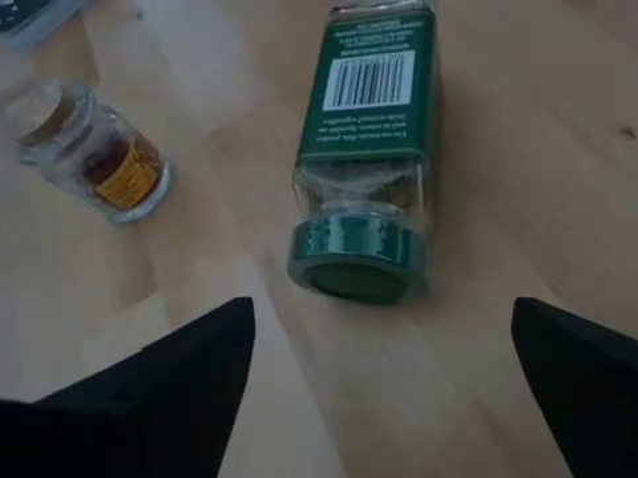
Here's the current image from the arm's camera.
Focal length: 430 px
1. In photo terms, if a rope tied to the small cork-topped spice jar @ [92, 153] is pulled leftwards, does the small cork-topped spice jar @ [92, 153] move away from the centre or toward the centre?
Away from the centre.
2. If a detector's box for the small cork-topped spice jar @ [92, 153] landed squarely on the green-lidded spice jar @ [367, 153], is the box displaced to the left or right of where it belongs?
Right.
